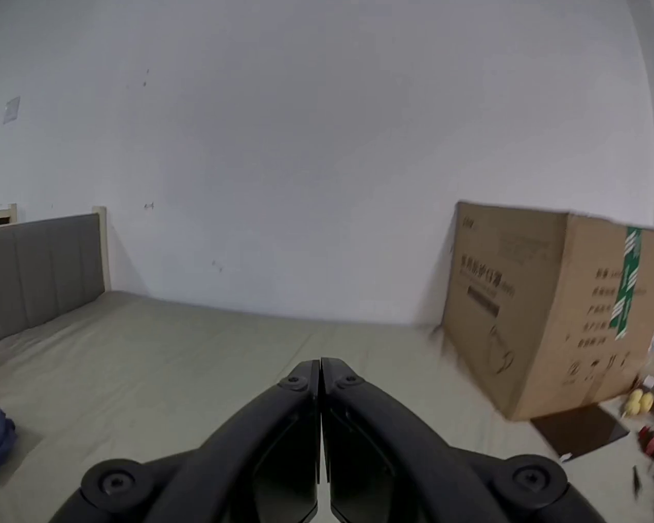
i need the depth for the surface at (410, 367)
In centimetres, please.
82.2 cm

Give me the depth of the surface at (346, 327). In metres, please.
1.089 m

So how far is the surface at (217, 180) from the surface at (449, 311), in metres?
1.039 m

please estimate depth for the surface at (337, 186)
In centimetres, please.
104.5 cm

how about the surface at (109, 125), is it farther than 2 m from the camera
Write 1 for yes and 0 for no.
0

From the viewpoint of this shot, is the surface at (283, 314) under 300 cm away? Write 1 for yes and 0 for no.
1

